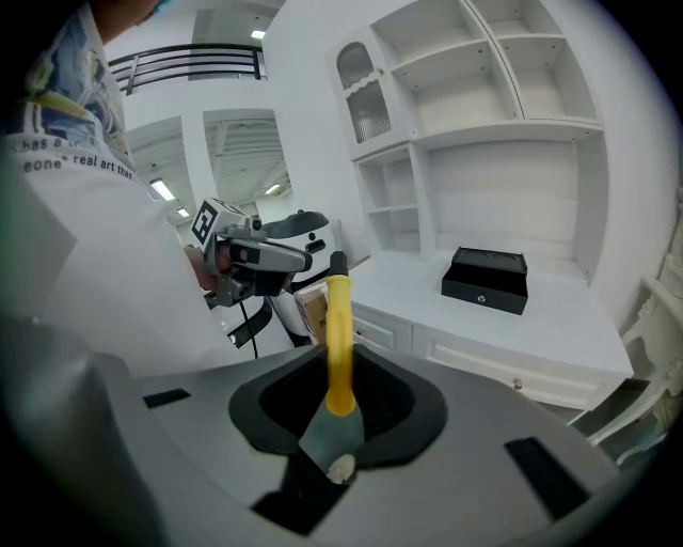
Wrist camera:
Euclidean distance the point at column 370, row 189 to the screwdriver at column 337, row 331 (cm) = 80.2
camera range to the black box at column 486, row 281 (cm) = 40.0
the point at column 286, row 319 to the point at column 220, row 297 dist (cm) = 97.0
depth reading for the screwdriver at column 337, row 331 (cm) = 10.8
